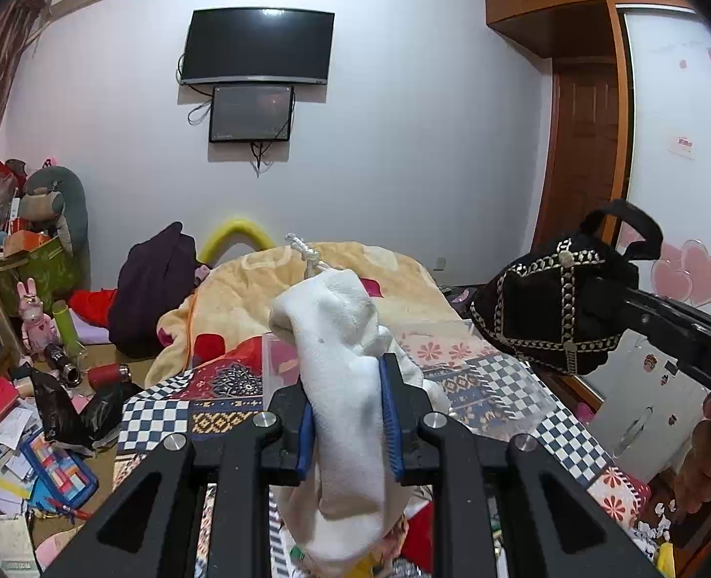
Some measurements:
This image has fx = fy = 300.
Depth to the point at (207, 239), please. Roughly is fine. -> As far as I can tell, the point at (207, 239) is 1.4 m from the camera.
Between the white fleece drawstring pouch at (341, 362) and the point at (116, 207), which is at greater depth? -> Of the white fleece drawstring pouch at (341, 362) and the point at (116, 207), the more remote from the camera is the point at (116, 207).
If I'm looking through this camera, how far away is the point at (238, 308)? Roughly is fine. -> The range from the camera to the point at (238, 308) is 0.7 m.
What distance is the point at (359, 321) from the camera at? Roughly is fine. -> As far as I can tell, the point at (359, 321) is 0.1 m from the camera.
